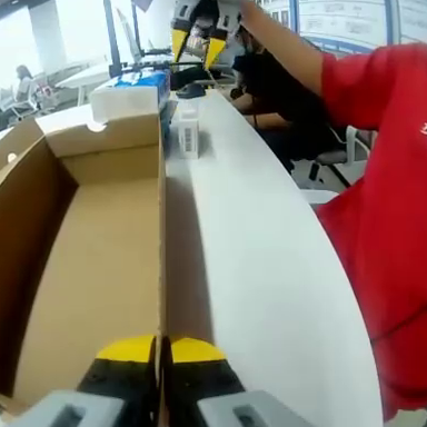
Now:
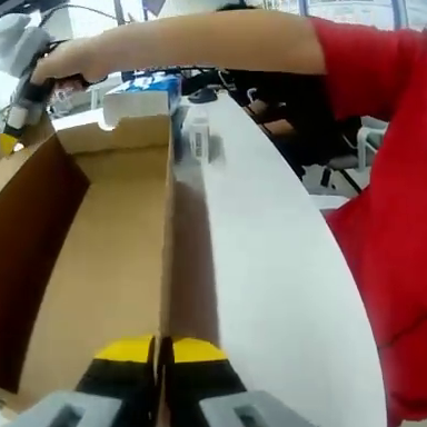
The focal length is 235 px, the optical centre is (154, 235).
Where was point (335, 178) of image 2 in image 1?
[323, 172]
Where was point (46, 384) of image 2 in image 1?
[41, 389]
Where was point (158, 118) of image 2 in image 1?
[148, 117]
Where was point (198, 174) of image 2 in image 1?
[187, 169]
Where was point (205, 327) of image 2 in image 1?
[199, 326]
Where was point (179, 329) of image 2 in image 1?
[175, 329]
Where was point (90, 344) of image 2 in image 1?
[85, 345]
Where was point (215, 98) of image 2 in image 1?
[203, 93]
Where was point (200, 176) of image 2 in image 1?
[189, 171]
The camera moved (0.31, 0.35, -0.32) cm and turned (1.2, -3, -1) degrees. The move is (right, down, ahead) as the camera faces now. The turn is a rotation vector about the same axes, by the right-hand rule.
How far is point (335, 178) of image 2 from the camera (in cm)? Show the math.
Same point in image 1: (323, 172)
Lens distortion: too large to triangulate
Estimated depth ≈ 136.0 cm
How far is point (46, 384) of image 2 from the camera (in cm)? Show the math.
Same point in image 1: (41, 389)
Lens distortion: too large to triangulate
Estimated depth ≈ 14.3 cm
